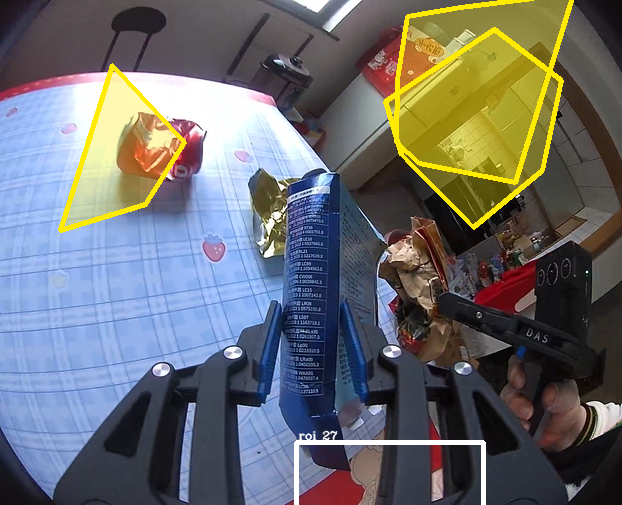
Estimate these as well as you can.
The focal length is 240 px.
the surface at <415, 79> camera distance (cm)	107
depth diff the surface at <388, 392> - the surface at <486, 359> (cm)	-207
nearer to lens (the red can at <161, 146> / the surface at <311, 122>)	red can at <161, 146>
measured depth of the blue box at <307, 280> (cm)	11
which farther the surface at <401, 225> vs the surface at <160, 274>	surface at <401, 225>
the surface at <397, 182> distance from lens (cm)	297
